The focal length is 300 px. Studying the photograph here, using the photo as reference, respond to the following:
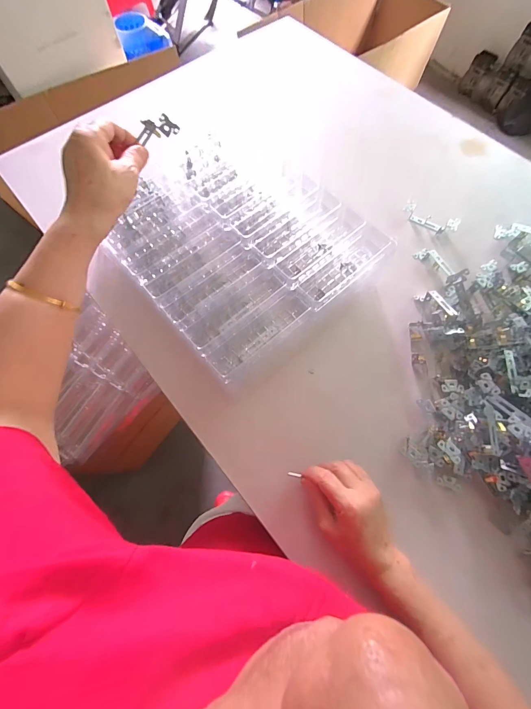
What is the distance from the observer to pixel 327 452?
47.8 cm

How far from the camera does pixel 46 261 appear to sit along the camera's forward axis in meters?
0.296

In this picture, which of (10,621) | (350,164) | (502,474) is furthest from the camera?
(350,164)

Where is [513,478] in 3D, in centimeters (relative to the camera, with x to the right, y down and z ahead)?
(34.3, 17.1, 41.6)

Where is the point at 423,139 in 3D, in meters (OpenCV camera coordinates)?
(0.379, -0.515, 0.722)

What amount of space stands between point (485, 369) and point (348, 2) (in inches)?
98.47

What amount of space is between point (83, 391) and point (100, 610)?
2.054 ft

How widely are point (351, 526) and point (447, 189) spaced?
0.681 meters

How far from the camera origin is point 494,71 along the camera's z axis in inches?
74.16

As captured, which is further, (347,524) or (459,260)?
(459,260)

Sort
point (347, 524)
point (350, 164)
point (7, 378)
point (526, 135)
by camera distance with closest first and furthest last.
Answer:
point (7, 378) → point (347, 524) → point (350, 164) → point (526, 135)

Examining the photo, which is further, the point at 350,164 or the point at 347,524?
the point at 350,164

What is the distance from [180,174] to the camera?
556 mm

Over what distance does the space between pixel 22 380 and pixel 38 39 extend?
1911 millimetres

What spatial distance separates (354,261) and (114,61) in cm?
189.6

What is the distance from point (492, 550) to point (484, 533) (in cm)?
2.1

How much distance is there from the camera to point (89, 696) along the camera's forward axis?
0.152 m

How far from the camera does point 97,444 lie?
66.9 centimetres

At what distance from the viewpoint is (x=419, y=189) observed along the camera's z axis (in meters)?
0.638

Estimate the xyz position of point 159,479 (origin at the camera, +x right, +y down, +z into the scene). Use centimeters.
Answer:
(-38.2, 45.0, 108.3)

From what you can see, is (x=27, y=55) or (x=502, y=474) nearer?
(x=502, y=474)

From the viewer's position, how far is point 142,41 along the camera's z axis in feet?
5.657

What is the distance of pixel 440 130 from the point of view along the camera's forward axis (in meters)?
0.731
